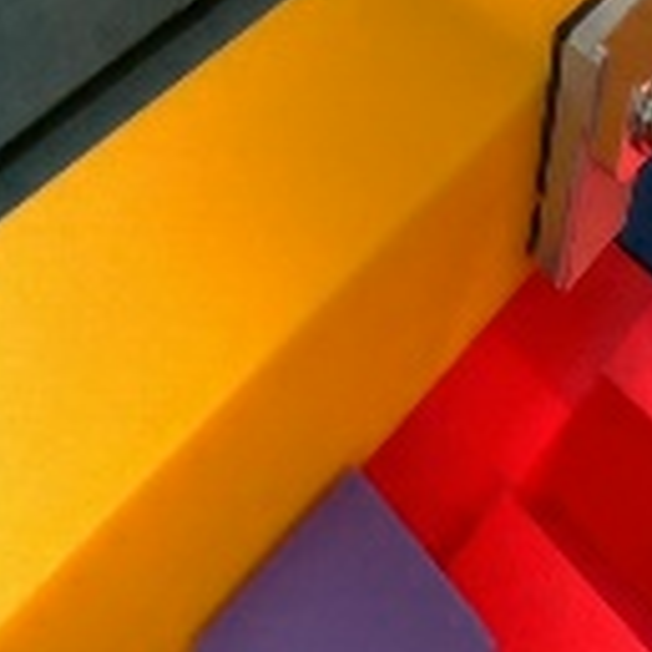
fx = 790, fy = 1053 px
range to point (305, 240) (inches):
4
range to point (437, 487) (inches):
7
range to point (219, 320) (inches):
4
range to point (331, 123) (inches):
4
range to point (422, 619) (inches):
4
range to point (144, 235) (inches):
4
